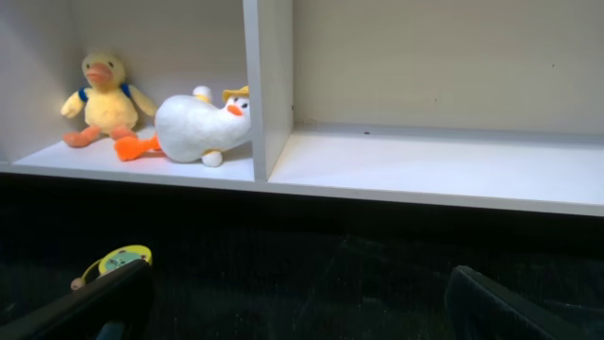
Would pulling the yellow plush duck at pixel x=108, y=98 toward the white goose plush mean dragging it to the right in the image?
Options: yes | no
yes
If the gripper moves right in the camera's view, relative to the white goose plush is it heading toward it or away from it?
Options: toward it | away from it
away from it
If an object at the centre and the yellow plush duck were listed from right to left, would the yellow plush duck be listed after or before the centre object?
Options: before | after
after
